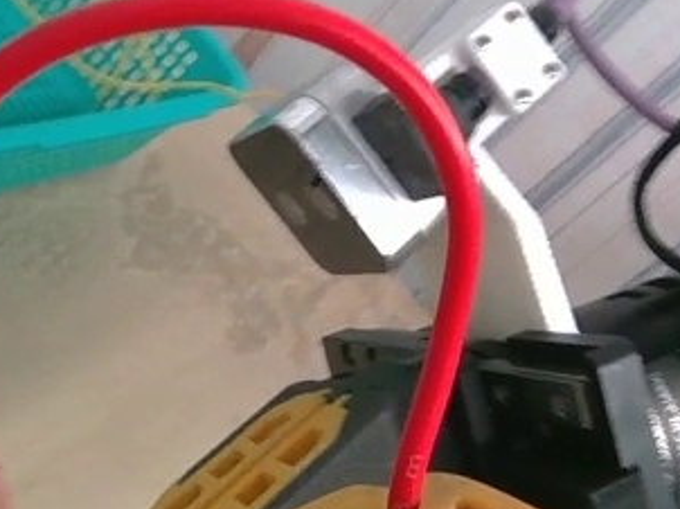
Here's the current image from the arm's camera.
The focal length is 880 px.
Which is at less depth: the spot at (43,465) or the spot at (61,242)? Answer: The spot at (43,465)
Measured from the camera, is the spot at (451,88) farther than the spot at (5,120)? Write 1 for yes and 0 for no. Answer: 0
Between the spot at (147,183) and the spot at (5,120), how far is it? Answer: Roughly 106 mm
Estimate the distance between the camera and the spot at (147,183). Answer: Roughly 644 mm
